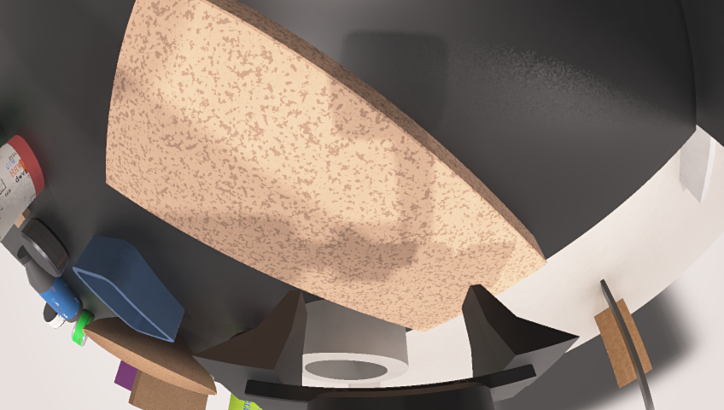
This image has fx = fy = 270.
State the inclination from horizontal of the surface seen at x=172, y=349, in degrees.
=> 44°
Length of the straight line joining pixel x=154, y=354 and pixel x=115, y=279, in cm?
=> 15 centimetres
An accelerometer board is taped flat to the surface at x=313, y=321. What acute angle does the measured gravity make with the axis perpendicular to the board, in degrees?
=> 90°
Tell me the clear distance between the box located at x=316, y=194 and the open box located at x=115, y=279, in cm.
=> 10 centimetres
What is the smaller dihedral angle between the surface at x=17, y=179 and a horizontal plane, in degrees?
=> 90°
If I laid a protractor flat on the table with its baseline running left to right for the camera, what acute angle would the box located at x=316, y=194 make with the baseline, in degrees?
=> 38°
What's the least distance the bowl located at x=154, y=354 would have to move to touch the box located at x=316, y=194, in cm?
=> 25 centimetres
